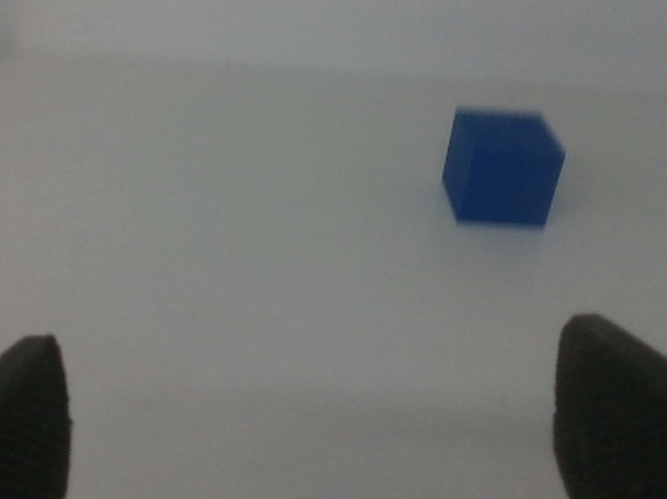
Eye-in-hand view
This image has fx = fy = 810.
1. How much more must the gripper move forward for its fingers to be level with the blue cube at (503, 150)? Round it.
~31 centimeters
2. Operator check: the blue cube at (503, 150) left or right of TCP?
Right
